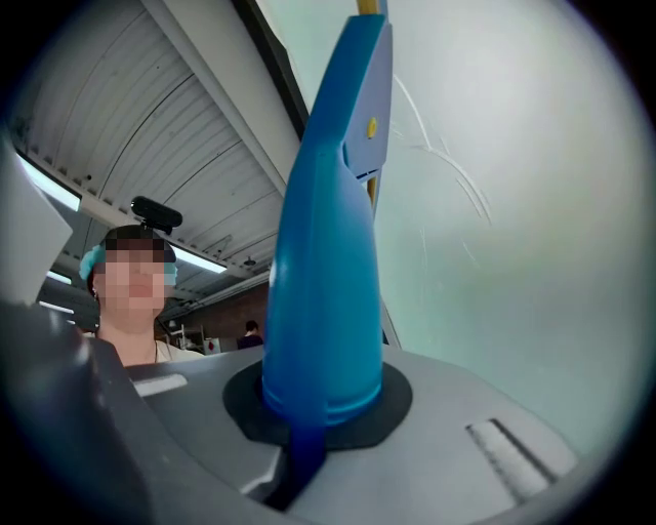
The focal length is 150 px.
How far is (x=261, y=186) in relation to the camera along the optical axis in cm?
166.2

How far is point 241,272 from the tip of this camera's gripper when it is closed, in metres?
3.51

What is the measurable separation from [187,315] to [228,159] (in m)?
4.54

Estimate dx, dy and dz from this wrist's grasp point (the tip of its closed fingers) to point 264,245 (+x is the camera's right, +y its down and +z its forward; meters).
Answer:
(-1.061, -0.235, 2.622)

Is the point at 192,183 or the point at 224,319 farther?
the point at 224,319

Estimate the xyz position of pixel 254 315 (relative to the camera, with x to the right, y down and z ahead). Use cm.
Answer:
(-148.9, 128.4, 308.8)

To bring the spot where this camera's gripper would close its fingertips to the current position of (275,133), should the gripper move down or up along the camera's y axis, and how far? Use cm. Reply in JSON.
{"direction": "up", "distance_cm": 98.2}

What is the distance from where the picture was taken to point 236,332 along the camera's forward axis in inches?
118.87

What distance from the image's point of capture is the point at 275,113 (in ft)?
2.78

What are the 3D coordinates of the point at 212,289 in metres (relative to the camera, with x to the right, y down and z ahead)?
(-2.803, 0.859, 3.418)

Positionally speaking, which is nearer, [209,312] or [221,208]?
[221,208]

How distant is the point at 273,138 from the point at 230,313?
3.62 metres

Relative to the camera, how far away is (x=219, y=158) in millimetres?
1190

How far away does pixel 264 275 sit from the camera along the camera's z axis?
297.5cm

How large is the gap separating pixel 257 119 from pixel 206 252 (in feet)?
7.54

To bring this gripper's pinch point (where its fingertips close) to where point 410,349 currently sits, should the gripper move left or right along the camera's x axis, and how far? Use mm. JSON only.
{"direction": "right", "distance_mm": 455}

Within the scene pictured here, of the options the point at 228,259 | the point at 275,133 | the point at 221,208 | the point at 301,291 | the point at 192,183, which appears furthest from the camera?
the point at 228,259

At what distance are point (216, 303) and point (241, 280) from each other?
99.4 cm

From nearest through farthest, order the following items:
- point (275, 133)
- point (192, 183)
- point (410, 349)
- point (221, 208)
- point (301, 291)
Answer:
point (301, 291) → point (410, 349) → point (275, 133) → point (192, 183) → point (221, 208)

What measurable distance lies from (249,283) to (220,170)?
92.14 inches

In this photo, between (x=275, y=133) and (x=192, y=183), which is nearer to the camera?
(x=275, y=133)

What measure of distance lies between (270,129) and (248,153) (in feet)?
1.53

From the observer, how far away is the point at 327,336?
54 mm

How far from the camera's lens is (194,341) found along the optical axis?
9.775 feet

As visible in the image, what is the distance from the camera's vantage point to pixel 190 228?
1733 millimetres

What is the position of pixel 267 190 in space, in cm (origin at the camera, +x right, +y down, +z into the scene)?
(-68.2, -78.4, 173.7)

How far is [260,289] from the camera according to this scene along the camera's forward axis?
3.28 metres
